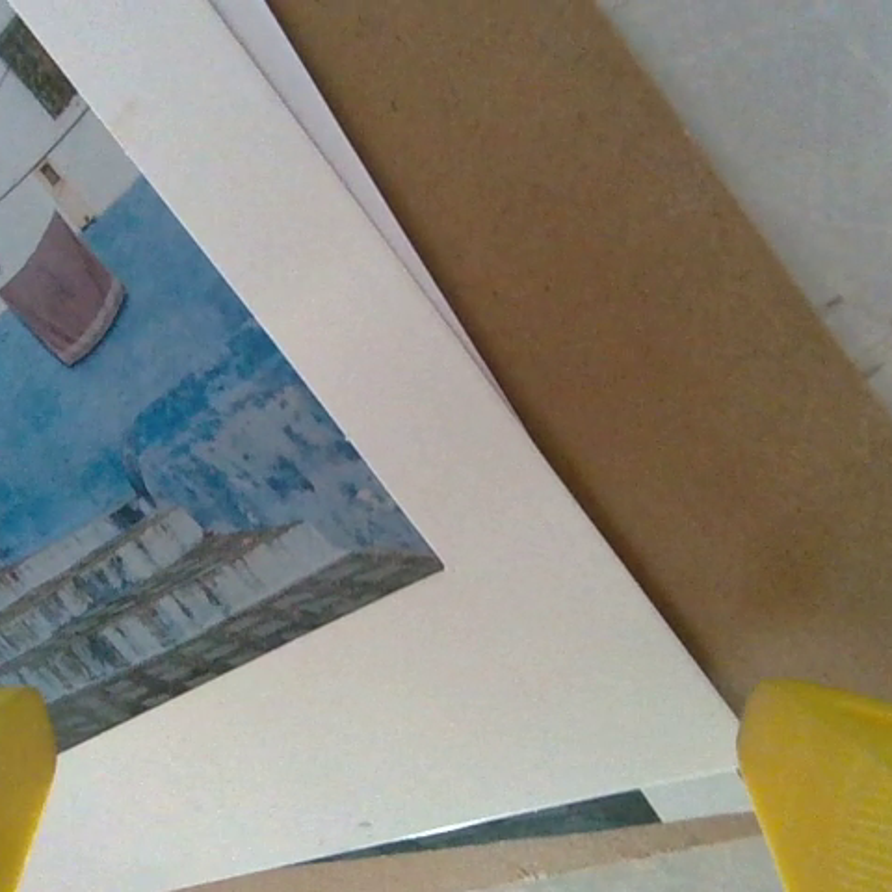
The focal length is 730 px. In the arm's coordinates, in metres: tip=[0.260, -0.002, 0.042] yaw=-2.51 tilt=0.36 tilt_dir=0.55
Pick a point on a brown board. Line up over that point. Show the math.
Brown board: pixel (630, 335)
Spot straight below the gripper: (454, 594)
Error right in the image ~ 0.022 m
Error up in the image ~ 0.045 m
Image right, in the arm's axes = (cos(yaw), sin(yaw)) = (cos(-2.51), sin(-2.51)) = (-0.807, -0.590)
Image up, in the arm's axes = (-sin(yaw), cos(yaw)) = (0.590, -0.807)
Move = error right * image right + error up * image up = 0.022 * (-0.807, -0.590) + 0.045 * (0.590, -0.807) = (0.009, -0.049) m
Goal = tip + move = (0.260, -0.002) + (0.009, -0.049) = (0.269, -0.051) m
Distance to move = sqrt(0.009**2 + (-0.049)**2) = 0.050 m
Lined up to begin with (within 0.02 m)? 0.050 >= 0.02, so no
